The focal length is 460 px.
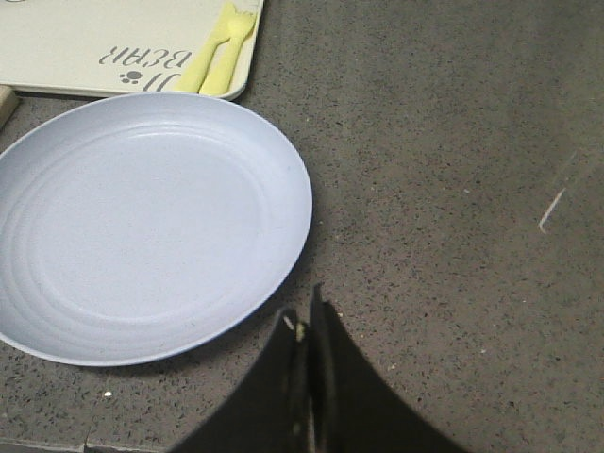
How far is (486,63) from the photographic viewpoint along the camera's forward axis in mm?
467

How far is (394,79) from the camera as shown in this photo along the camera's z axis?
0.447m

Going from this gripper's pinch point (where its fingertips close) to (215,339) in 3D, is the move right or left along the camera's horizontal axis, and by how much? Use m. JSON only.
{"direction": "left", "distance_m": 0.054}

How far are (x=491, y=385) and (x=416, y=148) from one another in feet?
0.639

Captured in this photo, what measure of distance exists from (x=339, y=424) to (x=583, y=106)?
1.523 ft

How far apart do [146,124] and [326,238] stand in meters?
0.178

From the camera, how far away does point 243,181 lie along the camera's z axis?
14.08 inches

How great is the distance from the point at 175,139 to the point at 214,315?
0.163 metres

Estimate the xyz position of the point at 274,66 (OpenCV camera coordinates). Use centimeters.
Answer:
(-2.4, -14.5, 45.3)

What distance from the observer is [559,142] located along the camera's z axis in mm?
400

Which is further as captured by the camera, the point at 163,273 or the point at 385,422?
the point at 163,273

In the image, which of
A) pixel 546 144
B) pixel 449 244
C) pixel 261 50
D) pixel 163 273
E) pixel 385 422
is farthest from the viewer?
pixel 261 50

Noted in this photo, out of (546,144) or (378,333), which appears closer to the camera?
(378,333)

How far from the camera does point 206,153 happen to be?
14.70 inches

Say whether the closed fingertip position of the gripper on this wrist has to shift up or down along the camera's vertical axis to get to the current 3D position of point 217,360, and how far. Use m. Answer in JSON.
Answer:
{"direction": "down", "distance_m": 0.054}

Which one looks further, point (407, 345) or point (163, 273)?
point (163, 273)

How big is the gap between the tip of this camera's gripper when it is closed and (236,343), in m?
0.178

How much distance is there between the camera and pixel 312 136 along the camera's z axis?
0.396 metres

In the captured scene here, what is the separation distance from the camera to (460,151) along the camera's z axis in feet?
1.280

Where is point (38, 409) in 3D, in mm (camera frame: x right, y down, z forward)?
(-143, 106, 257)

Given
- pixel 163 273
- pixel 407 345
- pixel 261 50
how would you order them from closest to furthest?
pixel 407 345
pixel 163 273
pixel 261 50

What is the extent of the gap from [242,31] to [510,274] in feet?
1.104

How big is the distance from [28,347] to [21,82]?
261 mm

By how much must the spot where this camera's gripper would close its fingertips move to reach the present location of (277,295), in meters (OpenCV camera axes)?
(-0.017, 0.021, 0.188)

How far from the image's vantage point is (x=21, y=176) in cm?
34.0

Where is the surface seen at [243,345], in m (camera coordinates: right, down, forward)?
(-0.034, 0.079, 0.283)

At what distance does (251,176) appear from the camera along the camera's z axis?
359mm
